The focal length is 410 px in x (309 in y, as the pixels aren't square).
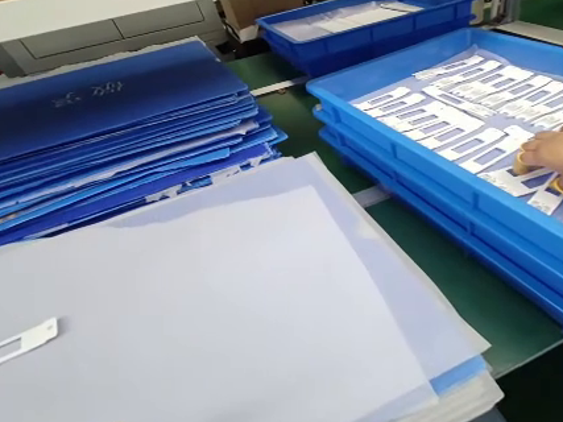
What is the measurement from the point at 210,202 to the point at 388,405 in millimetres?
319

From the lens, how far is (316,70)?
0.985 metres

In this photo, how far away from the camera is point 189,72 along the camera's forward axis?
0.706 meters

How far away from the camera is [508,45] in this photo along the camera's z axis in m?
0.617

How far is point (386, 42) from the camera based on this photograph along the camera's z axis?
96.4 centimetres

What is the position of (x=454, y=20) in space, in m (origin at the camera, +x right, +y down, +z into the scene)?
(0.484, -0.686, 0.979)

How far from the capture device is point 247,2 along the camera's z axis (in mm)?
1169

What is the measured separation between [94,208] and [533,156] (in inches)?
24.42

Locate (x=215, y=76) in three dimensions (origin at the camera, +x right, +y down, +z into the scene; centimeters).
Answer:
(-11.8, -30.4, 67.7)

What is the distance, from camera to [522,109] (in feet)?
1.850

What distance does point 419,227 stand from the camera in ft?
2.046

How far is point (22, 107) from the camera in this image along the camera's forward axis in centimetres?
70.4

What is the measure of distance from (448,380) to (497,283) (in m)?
0.219

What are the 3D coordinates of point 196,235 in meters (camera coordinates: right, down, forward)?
(-0.097, 0.032, 0.518)

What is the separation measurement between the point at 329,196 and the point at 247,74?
1.183 m

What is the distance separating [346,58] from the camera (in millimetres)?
971
